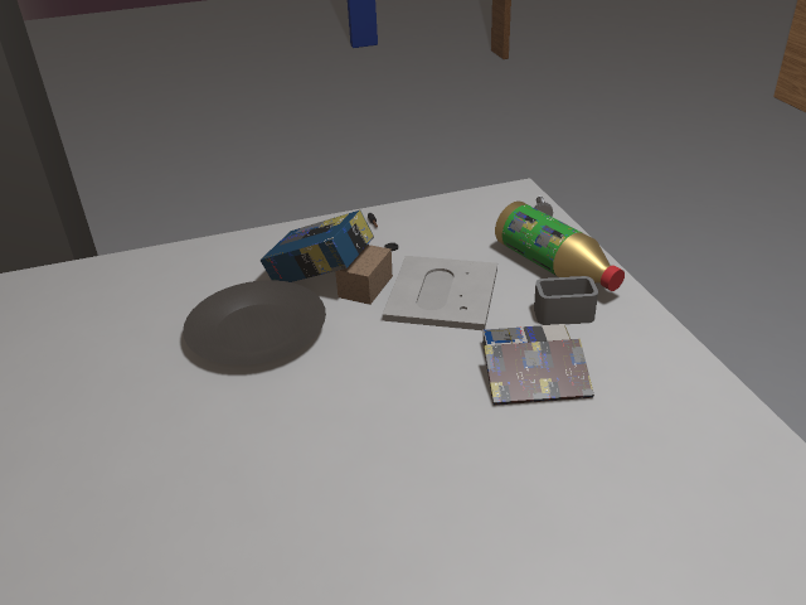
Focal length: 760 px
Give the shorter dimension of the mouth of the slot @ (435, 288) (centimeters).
3.8 centimetres
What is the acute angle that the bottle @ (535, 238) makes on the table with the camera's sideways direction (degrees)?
54 deg
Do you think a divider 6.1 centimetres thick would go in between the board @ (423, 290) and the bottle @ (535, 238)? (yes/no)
no
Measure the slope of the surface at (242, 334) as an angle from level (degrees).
0 deg
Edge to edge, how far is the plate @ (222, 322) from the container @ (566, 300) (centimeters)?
26.1 centimetres
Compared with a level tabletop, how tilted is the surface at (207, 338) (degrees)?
20 deg
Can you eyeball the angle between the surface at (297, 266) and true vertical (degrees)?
0 deg
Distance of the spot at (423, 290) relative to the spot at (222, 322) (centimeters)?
26.1 centimetres
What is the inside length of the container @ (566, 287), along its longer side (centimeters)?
6.1 centimetres
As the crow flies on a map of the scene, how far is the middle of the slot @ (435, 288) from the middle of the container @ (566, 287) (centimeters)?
16.6 centimetres
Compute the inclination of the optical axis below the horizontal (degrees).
35 deg
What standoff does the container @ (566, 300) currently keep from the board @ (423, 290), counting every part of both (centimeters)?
5.5 centimetres
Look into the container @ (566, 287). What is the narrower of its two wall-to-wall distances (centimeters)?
3.3 centimetres
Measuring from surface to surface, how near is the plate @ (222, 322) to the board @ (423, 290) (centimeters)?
7.0 centimetres
